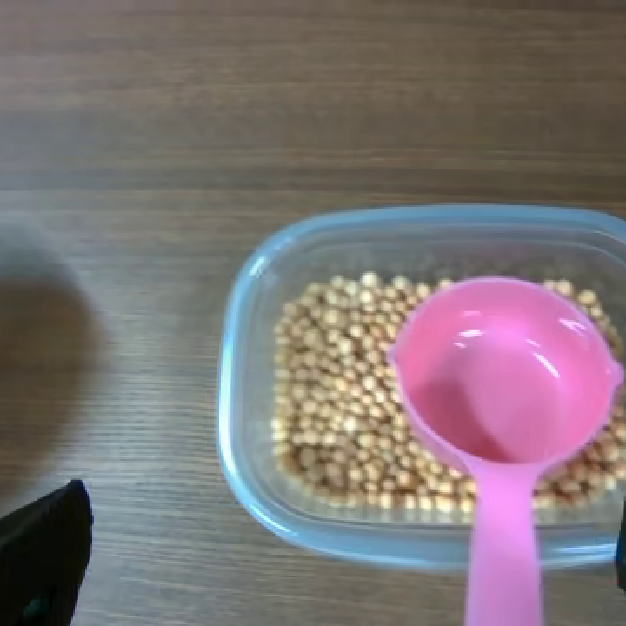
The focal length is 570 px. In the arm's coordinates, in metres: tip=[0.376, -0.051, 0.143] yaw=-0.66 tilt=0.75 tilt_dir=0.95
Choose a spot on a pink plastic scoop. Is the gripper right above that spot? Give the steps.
Pink plastic scoop: pixel (506, 367)
Going straight down, the gripper lands at: (378, 509)
Offset right in the picture: about 0.050 m
Offset up in the picture: about 0.051 m
Picture right, in the arm's axes = (cos(yaw), sin(yaw)) = (cos(-0.66), sin(-0.66)) = (0.790, -0.613)
Picture up, in the arm's axes = (-sin(yaw), cos(yaw)) = (0.613, 0.790)
Move = offset right * picture right + offset up * picture up = 0.050 * (0.790, -0.613) + 0.051 * (0.613, 0.790) = (0.071, 0.010) m
Target = tip + move = (0.376, -0.051) + (0.071, 0.010) = (0.447, -0.041) m
Length of the move = sqrt(0.071^2 + 0.010^2) = 0.072 m
Lined up (within 0.02 m)? 0.072 >= 0.02, so no
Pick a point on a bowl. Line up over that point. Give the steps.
Bowl: pixel (437, 242)
Going straight down, the gripper lands at: (378, 509)
Offset right in the picture: about 0.022 m
Offset up in the picture: about 0.093 m
Picture right, in the arm's axes = (cos(yaw), sin(yaw)) = (cos(-0.66), sin(-0.66)) = (0.790, -0.613)
Picture up, in the arm's axes = (-sin(yaw), cos(yaw)) = (0.613, 0.790)
Move = offset right * picture right + offset up * picture up = 0.022 * (0.790, -0.613) + 0.093 * (0.613, 0.790) = (0.074, 0.060) m
Target = tip + move = (0.376, -0.051) + (0.074, 0.060) = (0.450, 0.009) m
Length of the move = sqrt(0.074^2 + 0.060^2) = 0.095 m
Lined up to begin with (within 0.02 m)? 0.095 >= 0.02, so no
